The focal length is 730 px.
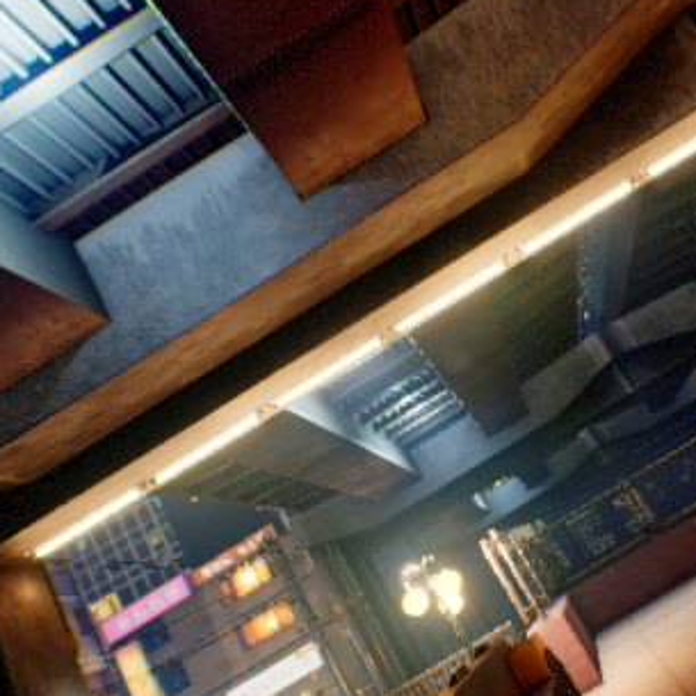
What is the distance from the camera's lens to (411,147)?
34.8 feet

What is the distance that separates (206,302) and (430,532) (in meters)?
48.5

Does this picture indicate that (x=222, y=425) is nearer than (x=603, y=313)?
Yes

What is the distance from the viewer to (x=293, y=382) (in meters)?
12.5

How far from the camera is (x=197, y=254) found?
11.2 metres

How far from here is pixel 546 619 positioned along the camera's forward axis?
8378mm

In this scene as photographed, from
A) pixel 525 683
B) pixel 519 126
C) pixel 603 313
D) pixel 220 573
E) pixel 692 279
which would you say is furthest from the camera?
pixel 220 573

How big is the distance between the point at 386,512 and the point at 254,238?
2246cm

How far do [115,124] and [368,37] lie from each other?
3654 millimetres

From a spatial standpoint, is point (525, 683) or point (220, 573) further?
point (220, 573)

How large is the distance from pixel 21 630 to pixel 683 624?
409 inches

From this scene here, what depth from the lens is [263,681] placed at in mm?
42874

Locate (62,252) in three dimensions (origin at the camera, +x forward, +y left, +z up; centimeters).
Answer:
(1135, 395, 129)

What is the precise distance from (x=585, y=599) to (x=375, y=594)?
20217 millimetres

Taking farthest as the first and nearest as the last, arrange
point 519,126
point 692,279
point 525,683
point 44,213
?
point 692,279, point 44,213, point 519,126, point 525,683

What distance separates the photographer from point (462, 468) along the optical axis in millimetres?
30933

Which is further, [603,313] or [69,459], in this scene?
[603,313]

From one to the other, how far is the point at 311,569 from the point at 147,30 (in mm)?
39211

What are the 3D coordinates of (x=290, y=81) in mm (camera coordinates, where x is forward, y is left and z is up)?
(9013, 575, 3053)

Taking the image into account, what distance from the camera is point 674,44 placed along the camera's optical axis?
11.4 metres

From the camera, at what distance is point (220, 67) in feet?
27.6

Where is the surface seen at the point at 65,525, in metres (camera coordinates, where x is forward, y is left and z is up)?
(13.13, 4.72, -3.12)

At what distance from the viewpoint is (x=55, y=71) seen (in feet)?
30.1
